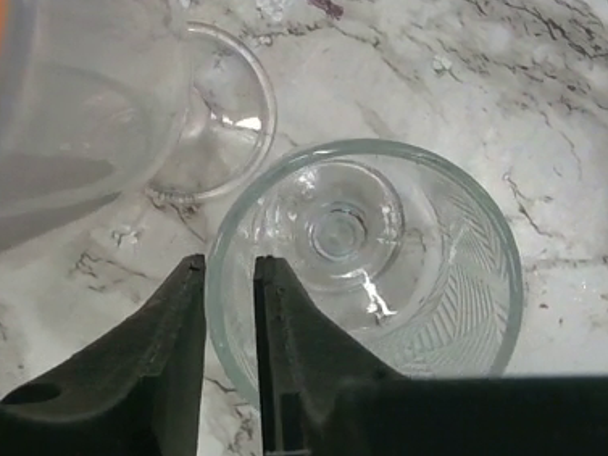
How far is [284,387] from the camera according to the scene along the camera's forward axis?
3.08 inches

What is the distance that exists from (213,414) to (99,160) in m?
0.112

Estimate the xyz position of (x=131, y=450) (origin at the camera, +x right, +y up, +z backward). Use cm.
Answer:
(-1.7, -2.2, -6.4)

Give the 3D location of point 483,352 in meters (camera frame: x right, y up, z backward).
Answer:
(0.067, -0.046, -0.245)

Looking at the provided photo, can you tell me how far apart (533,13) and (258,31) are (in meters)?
0.103

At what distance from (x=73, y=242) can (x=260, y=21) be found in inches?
4.49

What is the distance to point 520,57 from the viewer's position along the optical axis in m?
0.241

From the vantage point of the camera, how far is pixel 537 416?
0.034 metres

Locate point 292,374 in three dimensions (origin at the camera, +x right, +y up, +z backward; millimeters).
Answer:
(-2, -19, -82)

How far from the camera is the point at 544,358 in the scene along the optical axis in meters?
0.257

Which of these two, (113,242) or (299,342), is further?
(113,242)

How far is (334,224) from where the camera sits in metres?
0.235

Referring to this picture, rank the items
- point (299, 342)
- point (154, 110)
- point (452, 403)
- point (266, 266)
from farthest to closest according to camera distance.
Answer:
point (154, 110)
point (266, 266)
point (299, 342)
point (452, 403)

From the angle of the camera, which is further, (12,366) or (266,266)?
(12,366)

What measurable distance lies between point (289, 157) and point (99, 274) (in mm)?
89

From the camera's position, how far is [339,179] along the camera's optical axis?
235mm

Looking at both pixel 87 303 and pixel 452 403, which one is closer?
pixel 452 403

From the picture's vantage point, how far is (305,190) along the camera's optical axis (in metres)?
0.236

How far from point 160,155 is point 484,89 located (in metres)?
0.127

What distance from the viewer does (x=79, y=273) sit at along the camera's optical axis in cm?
25.0

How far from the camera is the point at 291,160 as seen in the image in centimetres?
24.1

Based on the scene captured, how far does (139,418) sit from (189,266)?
70 millimetres

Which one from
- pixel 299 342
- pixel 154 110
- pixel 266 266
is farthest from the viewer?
pixel 154 110
